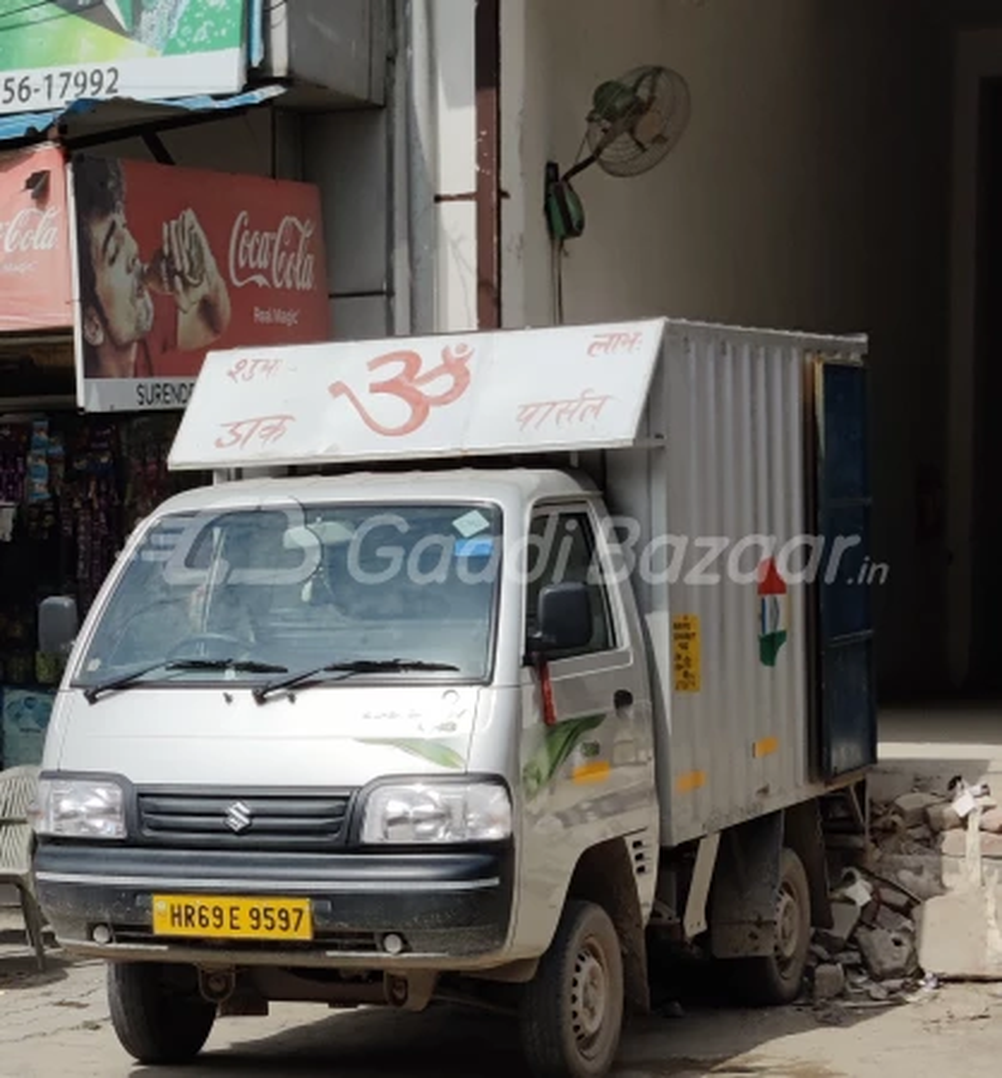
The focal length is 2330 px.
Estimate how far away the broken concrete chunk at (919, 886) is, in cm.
1017.2
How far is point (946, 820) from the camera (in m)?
10.297
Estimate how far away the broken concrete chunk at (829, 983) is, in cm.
943.8
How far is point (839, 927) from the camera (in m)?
9.906
